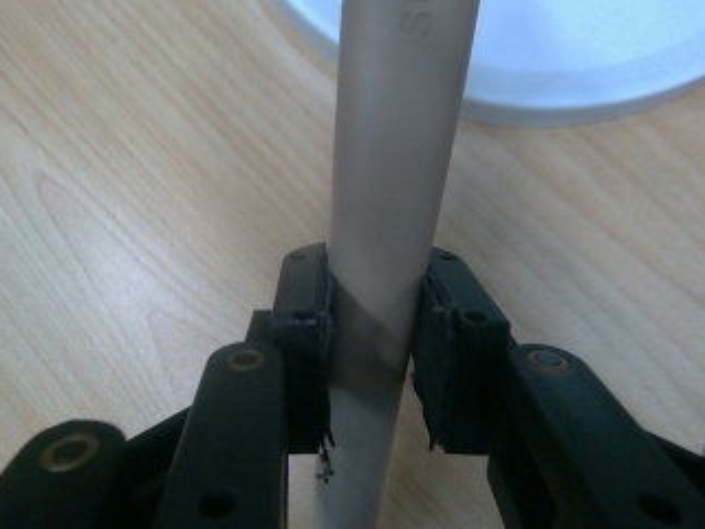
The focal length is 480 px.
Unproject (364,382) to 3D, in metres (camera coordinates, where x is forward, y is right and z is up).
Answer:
(0.092, 0.002, -0.022)

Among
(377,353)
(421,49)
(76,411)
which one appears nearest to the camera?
(421,49)

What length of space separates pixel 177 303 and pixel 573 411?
0.119 metres

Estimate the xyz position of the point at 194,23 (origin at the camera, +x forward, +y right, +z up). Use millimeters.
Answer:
(158, -54, 82)

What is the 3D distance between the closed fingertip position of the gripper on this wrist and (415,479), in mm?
67

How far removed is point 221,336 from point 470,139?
10.0 cm

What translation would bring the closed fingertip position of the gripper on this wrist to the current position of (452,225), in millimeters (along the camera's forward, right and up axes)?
(40, 30, 18)

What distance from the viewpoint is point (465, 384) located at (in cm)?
7.8

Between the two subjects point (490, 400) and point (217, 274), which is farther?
point (217, 274)

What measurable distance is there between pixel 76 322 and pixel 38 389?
23 millimetres

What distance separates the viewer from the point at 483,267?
0.495 feet

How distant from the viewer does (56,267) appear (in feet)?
0.482

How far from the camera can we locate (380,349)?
0.292 feet

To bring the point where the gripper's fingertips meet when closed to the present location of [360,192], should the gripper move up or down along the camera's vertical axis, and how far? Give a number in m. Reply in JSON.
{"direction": "up", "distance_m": 0.017}

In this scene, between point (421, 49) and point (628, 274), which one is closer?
point (421, 49)

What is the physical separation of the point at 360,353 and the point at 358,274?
1.7 cm

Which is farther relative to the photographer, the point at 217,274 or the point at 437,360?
the point at 217,274

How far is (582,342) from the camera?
0.489 ft

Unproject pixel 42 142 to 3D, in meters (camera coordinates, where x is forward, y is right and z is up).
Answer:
(0.152, -0.103, 0.041)

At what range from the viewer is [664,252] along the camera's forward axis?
6.03 inches

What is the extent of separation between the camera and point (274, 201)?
15.2cm

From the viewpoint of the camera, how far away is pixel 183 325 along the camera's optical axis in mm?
146

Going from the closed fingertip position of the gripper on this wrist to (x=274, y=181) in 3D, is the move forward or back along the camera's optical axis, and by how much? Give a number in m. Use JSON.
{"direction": "forward", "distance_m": 0.040}

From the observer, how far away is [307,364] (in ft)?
0.251

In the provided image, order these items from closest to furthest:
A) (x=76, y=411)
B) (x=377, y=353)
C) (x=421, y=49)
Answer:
(x=421, y=49) → (x=377, y=353) → (x=76, y=411)

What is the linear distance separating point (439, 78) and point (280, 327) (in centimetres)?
4.3
